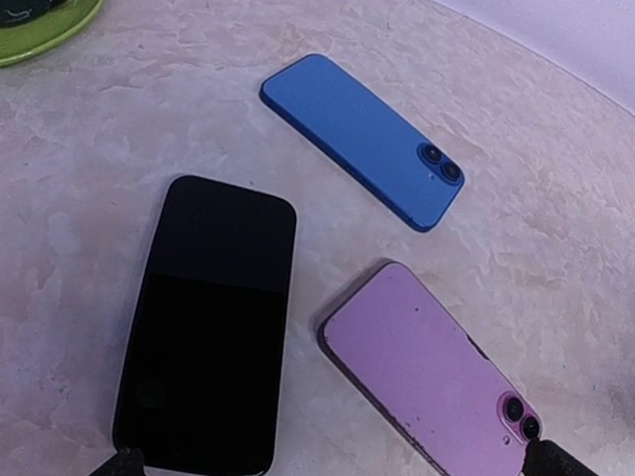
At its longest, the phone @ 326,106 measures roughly 15 cm.
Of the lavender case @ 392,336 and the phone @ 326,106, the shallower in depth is the lavender case.
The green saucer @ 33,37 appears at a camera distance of 23 cm.
